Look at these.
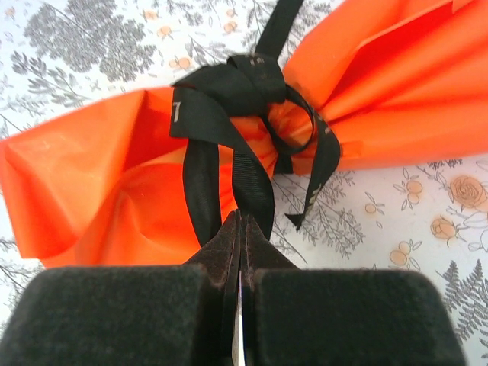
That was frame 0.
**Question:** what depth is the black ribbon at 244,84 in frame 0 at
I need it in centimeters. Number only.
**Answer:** 16.8

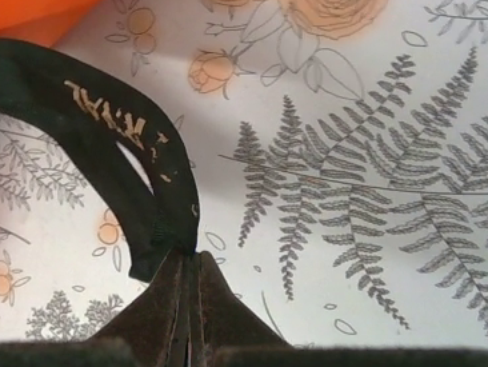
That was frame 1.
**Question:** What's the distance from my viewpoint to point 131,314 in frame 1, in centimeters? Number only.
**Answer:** 9.4

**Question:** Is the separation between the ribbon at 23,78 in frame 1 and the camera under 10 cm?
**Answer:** no

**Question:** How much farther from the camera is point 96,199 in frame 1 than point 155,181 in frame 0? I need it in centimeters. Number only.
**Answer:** 3.5

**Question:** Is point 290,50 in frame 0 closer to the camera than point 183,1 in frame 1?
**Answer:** no

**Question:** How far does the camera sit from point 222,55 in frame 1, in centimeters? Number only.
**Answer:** 21.3

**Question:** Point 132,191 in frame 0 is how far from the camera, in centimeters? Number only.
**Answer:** 18.7

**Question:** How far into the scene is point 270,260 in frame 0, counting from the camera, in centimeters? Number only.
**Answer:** 8.7

